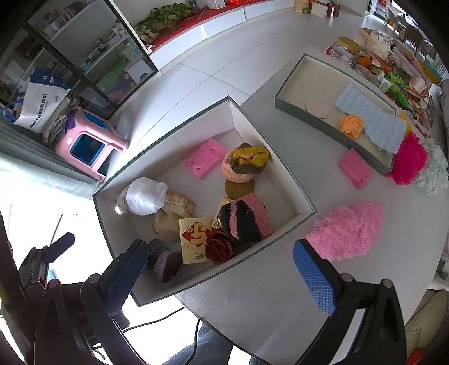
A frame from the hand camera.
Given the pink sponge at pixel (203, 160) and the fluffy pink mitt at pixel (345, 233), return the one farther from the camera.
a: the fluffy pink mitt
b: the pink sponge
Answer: b
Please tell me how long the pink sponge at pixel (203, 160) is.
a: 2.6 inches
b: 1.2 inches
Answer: a
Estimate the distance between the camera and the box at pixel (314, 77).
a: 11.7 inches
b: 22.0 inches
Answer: a
